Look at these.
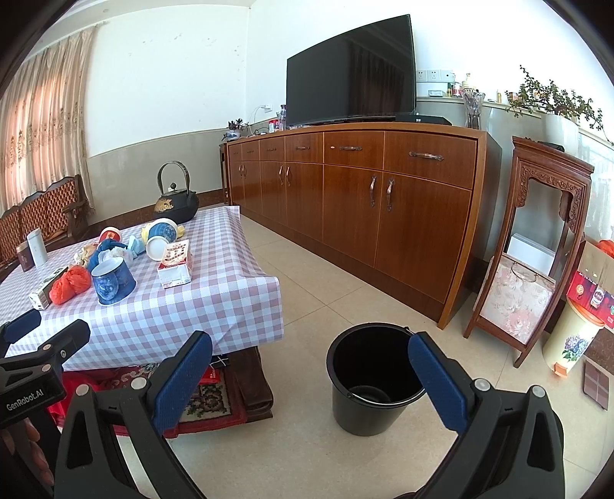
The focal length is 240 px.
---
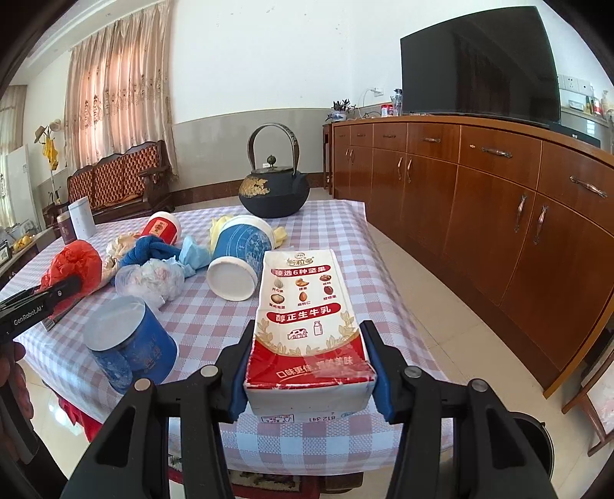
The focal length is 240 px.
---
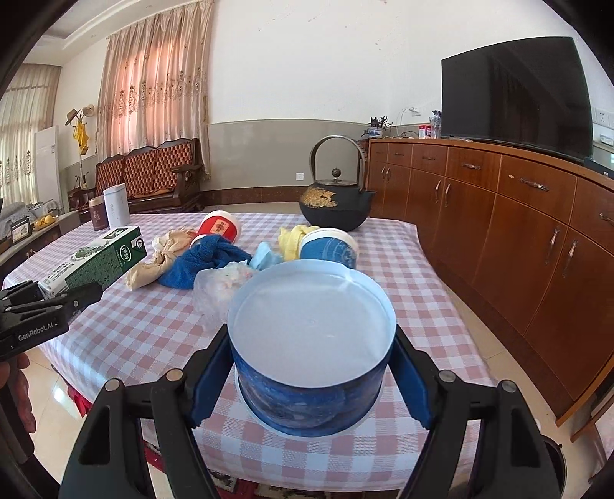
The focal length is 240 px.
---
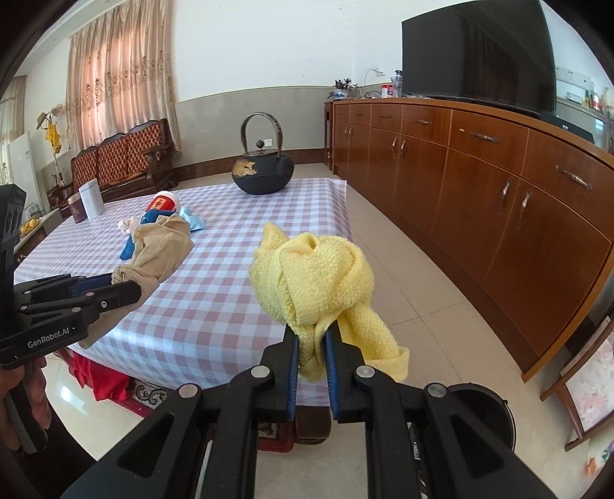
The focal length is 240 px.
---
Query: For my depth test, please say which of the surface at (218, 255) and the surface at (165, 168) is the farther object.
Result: the surface at (165, 168)
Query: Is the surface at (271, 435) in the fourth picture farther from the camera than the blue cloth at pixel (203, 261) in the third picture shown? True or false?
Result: true
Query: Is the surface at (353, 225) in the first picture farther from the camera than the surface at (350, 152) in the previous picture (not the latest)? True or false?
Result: false
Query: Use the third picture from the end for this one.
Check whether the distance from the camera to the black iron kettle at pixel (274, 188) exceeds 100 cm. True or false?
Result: false
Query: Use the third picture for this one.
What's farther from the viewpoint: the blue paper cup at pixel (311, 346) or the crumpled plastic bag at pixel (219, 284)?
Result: the crumpled plastic bag
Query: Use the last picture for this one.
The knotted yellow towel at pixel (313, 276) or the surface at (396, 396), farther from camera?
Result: the knotted yellow towel at pixel (313, 276)
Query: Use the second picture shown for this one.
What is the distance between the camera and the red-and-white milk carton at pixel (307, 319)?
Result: 11.1 cm
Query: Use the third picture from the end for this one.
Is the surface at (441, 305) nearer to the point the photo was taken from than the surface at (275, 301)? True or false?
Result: false
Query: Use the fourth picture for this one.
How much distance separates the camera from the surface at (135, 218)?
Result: 41.5 cm
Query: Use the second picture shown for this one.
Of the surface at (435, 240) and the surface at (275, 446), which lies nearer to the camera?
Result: the surface at (275, 446)
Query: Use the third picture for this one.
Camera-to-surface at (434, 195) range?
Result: 116.5 cm
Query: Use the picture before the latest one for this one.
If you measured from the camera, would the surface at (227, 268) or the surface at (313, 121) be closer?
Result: the surface at (227, 268)
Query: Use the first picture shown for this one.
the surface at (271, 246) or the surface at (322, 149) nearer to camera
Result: the surface at (322, 149)
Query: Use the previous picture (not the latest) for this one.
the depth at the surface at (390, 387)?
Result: 15.5 cm
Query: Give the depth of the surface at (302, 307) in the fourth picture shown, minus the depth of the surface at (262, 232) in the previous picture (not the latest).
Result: -35.6 cm
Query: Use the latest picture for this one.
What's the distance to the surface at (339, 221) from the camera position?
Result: 41.4 cm
